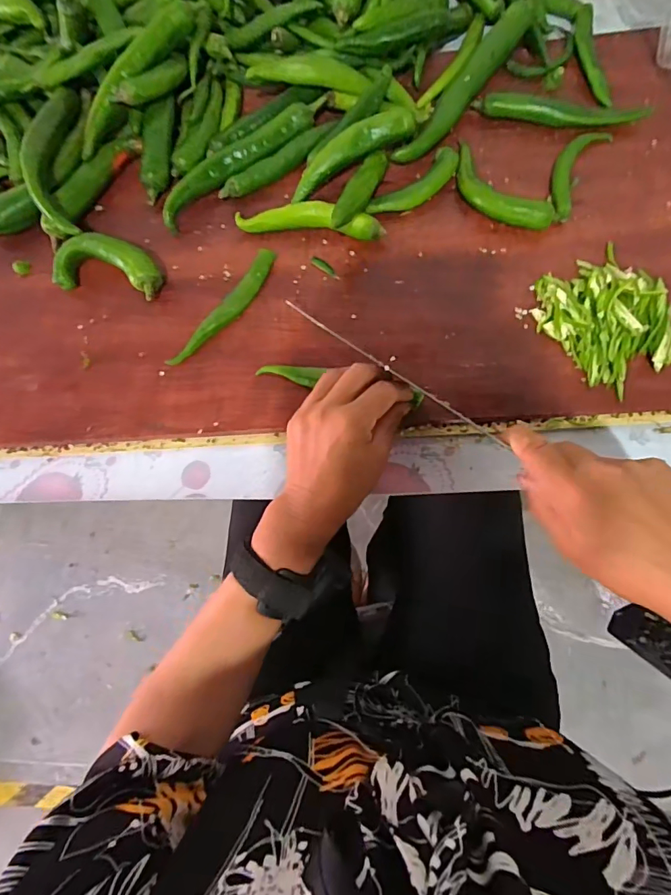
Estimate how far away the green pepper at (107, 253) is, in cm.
41.4
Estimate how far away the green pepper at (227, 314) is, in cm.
40.3
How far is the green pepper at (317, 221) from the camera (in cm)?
41.3
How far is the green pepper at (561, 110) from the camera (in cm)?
41.6
